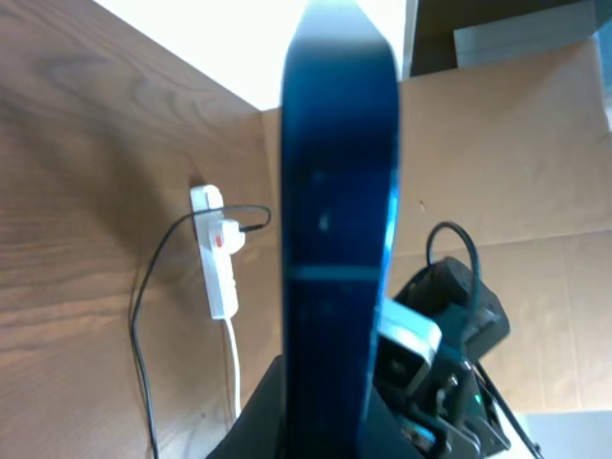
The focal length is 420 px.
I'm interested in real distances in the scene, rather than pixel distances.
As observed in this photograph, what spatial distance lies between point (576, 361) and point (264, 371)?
689mm

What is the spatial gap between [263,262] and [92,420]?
0.553m

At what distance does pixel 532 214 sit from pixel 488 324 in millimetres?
720

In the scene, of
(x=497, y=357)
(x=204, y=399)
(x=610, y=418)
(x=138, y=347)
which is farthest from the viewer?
(x=610, y=418)

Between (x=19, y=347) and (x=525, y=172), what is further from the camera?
(x=525, y=172)

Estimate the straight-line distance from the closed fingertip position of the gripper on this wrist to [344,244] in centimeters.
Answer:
5.6

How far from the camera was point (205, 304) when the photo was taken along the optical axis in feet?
2.099

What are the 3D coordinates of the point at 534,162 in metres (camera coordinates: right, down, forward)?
(0.503, -0.147, 0.889)

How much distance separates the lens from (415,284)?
304 millimetres

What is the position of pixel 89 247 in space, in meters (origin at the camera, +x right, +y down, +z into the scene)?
(-0.214, 0.018, 0.415)

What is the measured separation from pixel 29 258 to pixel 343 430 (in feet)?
1.213

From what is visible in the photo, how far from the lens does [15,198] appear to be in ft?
1.121

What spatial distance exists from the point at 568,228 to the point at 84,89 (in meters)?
0.929

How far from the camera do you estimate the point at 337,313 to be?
53mm

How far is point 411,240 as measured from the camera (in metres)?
0.970

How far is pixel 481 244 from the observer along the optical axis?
93.0cm

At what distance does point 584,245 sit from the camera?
0.875m

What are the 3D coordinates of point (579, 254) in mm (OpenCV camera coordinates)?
(597, 54, 878)

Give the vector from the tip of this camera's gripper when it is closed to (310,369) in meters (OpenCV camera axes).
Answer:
(-0.002, -0.015, -0.039)

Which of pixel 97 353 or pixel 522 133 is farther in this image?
pixel 522 133

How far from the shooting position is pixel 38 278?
353 mm

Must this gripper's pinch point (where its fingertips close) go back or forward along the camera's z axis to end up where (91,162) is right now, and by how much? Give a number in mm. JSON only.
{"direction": "forward", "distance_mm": 339}

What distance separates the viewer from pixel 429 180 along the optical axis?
95.1 cm

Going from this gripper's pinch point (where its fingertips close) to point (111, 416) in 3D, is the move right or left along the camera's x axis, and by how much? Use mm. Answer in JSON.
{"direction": "left", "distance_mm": 194}

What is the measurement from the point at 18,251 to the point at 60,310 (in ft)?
0.211

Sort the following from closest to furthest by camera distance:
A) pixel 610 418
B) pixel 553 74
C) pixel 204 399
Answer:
pixel 204 399, pixel 553 74, pixel 610 418

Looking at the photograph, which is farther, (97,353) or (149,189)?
(149,189)
